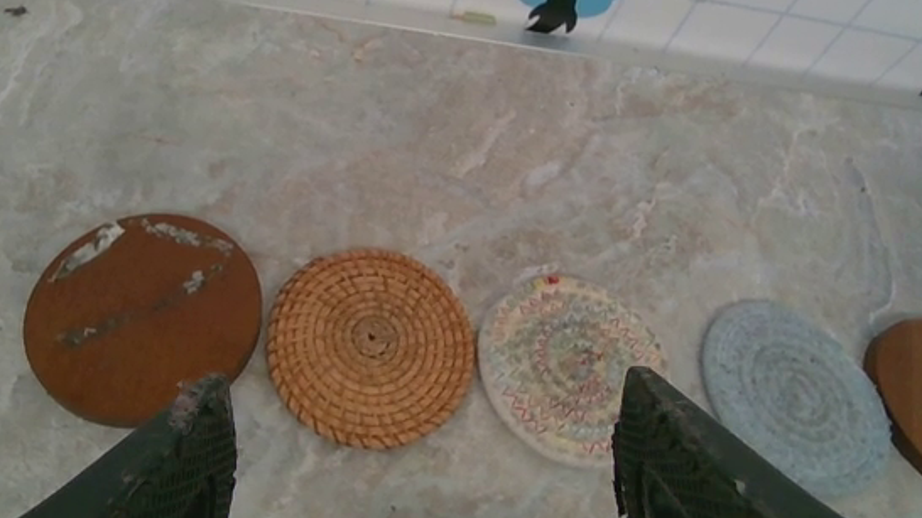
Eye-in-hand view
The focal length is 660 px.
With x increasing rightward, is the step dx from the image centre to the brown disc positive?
no
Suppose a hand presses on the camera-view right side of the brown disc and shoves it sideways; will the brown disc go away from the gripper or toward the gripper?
away from the gripper
